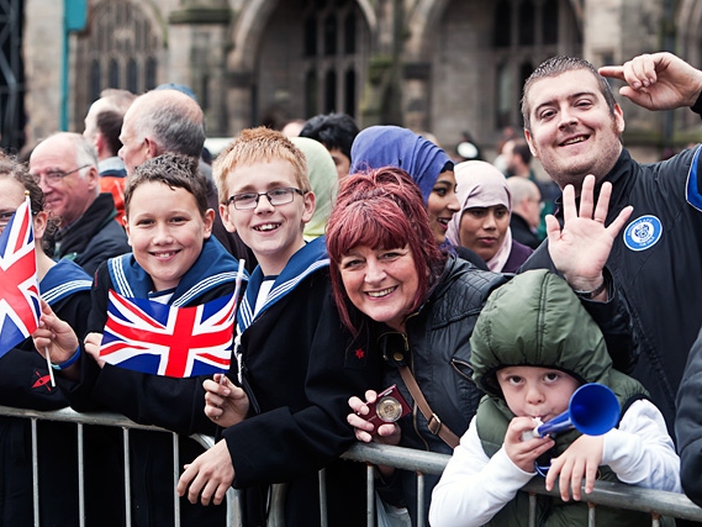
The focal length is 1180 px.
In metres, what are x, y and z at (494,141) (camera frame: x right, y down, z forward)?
(2.58, -2.20, 21.27)

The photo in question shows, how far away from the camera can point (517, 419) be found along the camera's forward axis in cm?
299

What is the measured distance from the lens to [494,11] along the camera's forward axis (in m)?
21.2

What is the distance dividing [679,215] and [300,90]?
67.9ft

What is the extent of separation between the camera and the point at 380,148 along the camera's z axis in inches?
181

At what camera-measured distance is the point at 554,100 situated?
376 centimetres

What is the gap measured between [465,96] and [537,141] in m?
17.8

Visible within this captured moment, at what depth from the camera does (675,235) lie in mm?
3582

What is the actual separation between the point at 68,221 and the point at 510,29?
16080 mm

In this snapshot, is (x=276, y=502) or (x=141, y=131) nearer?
(x=276, y=502)

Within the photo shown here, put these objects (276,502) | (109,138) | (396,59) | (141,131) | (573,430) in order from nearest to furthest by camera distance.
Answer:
(573,430) < (276,502) < (141,131) < (109,138) < (396,59)

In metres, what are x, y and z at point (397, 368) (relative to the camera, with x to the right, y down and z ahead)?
(0.14, 0.32, 3.58)

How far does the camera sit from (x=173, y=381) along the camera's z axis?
394 cm

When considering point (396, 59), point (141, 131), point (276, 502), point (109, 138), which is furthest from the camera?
point (396, 59)

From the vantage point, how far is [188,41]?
22370 mm

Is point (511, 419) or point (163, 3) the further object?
point (163, 3)

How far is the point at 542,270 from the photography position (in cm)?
315

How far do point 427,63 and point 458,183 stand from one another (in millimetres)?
14921

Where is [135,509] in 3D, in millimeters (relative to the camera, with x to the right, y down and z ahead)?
(-752, 855, 4112)

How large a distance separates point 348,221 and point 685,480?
1260mm

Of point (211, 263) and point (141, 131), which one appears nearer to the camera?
point (211, 263)

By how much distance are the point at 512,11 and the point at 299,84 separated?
500cm

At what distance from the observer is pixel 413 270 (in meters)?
3.52
